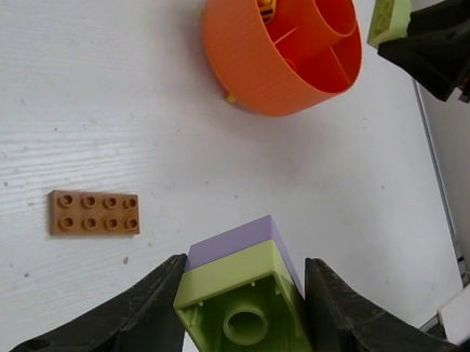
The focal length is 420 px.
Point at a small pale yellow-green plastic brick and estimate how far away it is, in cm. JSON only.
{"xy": [390, 24], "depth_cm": 37.5}
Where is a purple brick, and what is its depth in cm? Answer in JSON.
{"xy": [260, 230], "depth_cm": 13.9}
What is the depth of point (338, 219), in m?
0.52
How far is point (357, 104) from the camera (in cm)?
58.5
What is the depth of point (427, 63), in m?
0.37
